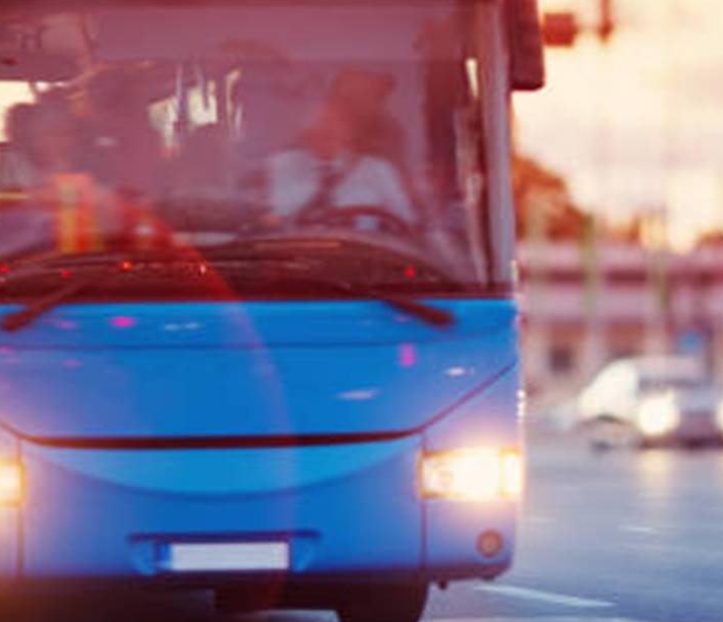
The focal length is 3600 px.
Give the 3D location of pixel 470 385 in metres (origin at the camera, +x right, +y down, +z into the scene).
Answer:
(0.44, 0.30, 14.47)

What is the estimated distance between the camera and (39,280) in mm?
14237

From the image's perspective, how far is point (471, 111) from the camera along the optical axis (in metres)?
14.7

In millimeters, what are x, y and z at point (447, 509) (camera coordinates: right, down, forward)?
(348, 801, 14509)

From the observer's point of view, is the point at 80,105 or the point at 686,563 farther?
the point at 686,563

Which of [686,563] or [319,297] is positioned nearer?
[319,297]

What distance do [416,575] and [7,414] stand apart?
1.79 m

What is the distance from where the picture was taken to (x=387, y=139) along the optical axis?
14.6 m

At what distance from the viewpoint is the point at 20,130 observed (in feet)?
47.0

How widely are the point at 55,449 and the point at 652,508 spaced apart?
20057mm

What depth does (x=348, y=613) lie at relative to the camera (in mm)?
16345

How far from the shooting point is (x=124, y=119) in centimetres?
1436

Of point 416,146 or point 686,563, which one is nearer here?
point 416,146

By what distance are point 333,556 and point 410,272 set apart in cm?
118

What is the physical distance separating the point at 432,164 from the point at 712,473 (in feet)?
111

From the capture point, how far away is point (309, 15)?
14.6 meters

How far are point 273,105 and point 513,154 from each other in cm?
115

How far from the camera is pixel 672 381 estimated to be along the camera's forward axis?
6580 cm

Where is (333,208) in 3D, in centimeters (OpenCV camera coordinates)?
(-11, -41, 1440)

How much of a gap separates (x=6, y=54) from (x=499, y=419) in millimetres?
2465

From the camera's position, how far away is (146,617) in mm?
18045
